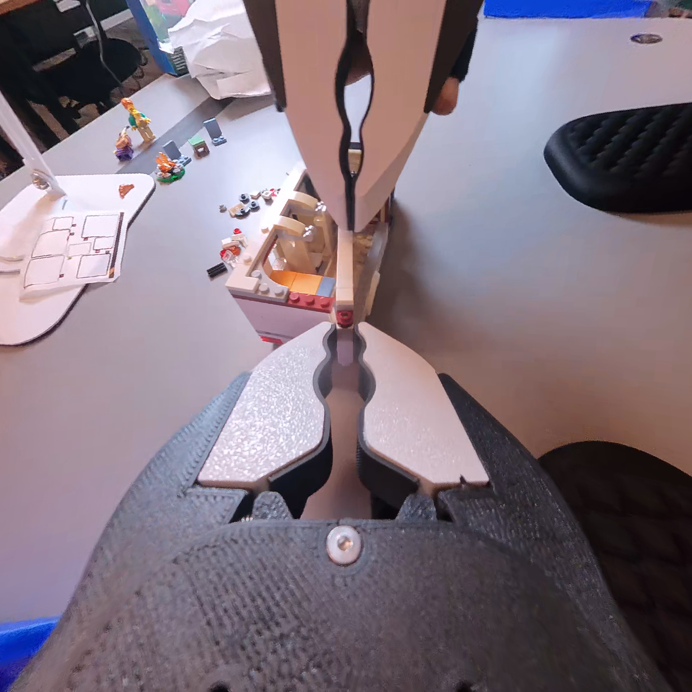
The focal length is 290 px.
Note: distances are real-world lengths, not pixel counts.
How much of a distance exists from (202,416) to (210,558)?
0.126 feet

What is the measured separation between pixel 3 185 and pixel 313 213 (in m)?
0.455

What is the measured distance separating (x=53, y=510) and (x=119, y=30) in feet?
11.075

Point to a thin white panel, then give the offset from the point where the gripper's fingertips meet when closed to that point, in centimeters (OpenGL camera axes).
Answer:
(344, 262), offset (0.0, 3.2, 0.1)

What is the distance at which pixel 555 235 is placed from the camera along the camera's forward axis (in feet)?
0.767

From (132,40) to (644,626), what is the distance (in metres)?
3.341

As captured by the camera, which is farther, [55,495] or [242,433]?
[55,495]

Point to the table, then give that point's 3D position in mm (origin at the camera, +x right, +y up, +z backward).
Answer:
(487, 299), at (102, 34, -211)

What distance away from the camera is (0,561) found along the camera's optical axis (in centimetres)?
15.7

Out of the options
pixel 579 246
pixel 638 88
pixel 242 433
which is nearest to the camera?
pixel 242 433

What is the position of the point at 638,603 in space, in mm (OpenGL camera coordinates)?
(113, -100, -112)

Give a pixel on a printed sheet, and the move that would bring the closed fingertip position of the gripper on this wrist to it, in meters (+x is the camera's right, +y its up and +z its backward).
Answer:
(71,251), offset (-0.254, 0.079, -0.125)

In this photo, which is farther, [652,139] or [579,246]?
[652,139]

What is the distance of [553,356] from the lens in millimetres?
185

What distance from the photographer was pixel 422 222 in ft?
0.842

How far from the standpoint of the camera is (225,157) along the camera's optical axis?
343 millimetres

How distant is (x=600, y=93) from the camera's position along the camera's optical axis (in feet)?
1.083

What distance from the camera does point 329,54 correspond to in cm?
11.1

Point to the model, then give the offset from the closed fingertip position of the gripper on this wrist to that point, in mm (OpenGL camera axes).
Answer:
[277,318], offset (-38, 6, -18)

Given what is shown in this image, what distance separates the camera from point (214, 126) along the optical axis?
1.172 ft

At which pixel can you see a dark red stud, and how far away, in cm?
(344,316), 13.3 cm

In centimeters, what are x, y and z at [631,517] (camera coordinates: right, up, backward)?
(12.4, -7.4, -12.6)
